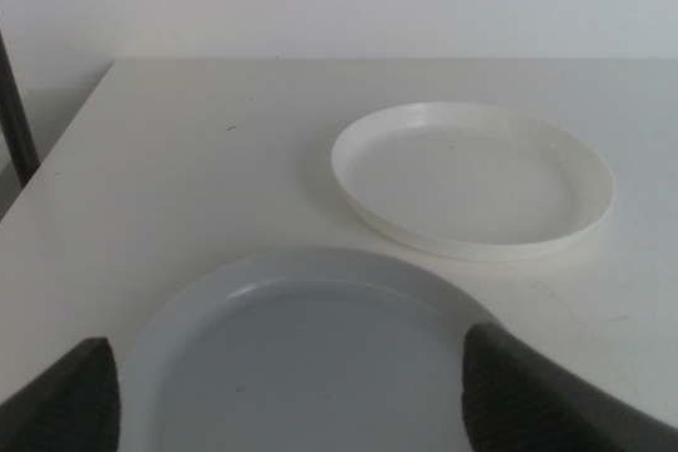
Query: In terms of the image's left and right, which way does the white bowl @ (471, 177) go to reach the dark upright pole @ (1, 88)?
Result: left
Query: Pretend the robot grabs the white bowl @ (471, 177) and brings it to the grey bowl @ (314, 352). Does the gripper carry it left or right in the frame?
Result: left
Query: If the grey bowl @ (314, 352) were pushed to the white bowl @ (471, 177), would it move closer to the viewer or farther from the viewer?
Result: farther
